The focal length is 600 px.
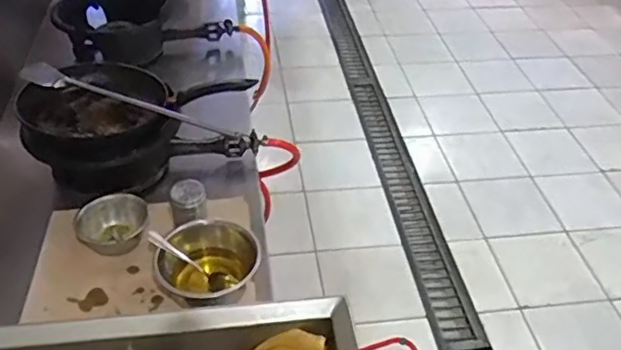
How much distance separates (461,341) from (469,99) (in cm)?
136.2

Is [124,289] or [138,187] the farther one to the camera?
[138,187]

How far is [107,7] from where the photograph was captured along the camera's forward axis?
1732 millimetres

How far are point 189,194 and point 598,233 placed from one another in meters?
1.63

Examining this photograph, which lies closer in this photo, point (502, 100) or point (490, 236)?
point (490, 236)

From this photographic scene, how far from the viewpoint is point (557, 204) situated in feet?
7.23

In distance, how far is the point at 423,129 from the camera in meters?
2.58

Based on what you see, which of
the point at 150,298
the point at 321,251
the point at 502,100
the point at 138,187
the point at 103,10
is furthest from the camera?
the point at 502,100

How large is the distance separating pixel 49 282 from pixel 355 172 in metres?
1.54

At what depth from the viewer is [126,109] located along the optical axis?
47.28 inches

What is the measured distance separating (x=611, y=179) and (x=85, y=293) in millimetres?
2080

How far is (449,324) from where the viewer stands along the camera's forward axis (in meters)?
1.82

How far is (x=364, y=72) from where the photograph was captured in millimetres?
2883

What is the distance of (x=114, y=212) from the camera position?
3.625ft

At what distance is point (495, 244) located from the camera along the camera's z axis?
2.05 metres

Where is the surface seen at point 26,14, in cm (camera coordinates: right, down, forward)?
(-85.7, -48.4, 179.5)

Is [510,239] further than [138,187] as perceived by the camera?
Yes

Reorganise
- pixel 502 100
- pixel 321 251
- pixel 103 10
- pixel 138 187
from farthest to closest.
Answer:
pixel 502 100
pixel 321 251
pixel 103 10
pixel 138 187

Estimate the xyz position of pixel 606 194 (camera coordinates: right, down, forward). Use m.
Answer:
(1.136, 0.076, 2.283)

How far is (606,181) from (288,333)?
1965 millimetres

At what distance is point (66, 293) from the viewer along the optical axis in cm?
100.9

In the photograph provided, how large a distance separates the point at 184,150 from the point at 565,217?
1.51m

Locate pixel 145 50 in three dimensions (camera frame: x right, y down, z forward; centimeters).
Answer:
(-43.4, -32.7, 156.6)
